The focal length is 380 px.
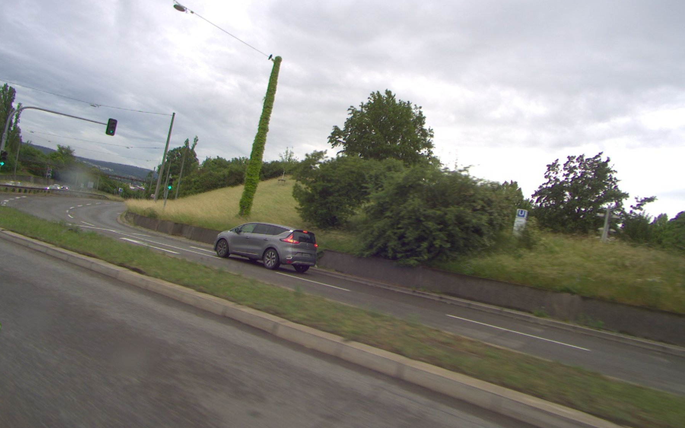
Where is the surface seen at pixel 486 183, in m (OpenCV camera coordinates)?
(6.39, -1.28, 16.50)

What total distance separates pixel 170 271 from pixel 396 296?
6680mm

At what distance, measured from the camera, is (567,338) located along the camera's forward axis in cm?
882

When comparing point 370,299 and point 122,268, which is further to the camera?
point 370,299

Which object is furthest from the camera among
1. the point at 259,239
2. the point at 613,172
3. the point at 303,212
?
the point at 613,172

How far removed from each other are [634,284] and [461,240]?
537cm

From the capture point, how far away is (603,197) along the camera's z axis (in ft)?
125

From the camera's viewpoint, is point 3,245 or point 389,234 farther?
point 389,234

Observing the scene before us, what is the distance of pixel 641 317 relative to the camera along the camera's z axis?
10172 millimetres

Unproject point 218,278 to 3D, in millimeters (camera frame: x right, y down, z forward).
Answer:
(-2490, 1261, 7587)

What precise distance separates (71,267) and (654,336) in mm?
14399

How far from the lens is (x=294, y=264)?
1310cm

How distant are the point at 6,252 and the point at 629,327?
15.9 m

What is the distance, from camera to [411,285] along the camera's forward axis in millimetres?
14130

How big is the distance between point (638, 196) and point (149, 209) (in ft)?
150

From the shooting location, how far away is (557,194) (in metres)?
42.8

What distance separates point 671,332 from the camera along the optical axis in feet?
32.0

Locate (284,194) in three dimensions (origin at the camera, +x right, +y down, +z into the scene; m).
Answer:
(-4.95, -1.58, 32.24)

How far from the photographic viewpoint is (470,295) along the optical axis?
12887mm

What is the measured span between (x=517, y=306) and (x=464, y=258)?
3.39 meters

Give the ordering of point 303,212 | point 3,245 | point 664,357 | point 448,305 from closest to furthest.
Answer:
point 664,357 → point 3,245 → point 448,305 → point 303,212

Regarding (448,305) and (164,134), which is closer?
(448,305)

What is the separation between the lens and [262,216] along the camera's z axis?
2299 cm
